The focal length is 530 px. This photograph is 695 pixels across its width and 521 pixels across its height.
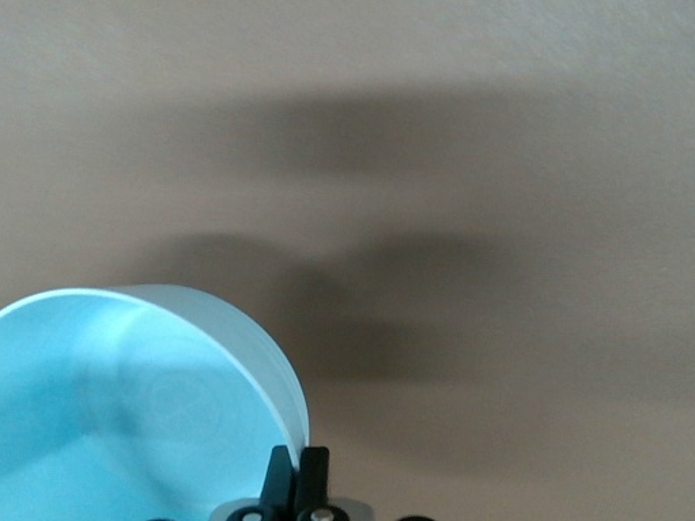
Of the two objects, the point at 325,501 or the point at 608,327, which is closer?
the point at 325,501

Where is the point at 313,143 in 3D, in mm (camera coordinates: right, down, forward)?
(-14, -46, 209)

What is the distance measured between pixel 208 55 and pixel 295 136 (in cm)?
4.6

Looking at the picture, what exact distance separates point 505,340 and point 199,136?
152 mm

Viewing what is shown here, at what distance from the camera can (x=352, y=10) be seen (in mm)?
191

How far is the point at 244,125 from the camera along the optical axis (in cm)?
21.3

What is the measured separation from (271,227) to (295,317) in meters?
0.042

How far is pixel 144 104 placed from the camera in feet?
0.720

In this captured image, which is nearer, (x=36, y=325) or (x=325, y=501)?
(x=325, y=501)

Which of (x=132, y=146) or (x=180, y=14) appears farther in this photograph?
(x=132, y=146)

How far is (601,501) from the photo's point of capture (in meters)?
0.234

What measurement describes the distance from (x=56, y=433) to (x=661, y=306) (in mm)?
231

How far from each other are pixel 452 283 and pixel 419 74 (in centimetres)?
8.1

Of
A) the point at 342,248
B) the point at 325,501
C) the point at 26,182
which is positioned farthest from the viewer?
the point at 26,182

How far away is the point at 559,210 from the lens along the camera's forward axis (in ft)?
0.647

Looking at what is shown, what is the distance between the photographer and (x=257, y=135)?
21.3 cm

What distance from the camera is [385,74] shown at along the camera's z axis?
0.195 m

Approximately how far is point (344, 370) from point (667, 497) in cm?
15.1

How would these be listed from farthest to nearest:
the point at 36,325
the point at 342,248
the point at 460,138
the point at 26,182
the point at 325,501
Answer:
1. the point at 26,182
2. the point at 342,248
3. the point at 460,138
4. the point at 36,325
5. the point at 325,501

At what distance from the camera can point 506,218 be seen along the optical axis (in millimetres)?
202

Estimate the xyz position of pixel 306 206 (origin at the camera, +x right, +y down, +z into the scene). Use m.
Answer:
(-0.017, -0.022, 0.218)

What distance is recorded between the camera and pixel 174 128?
22.0 cm

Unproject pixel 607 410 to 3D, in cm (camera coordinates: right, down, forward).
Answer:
(10.9, 6.3, 21.9)
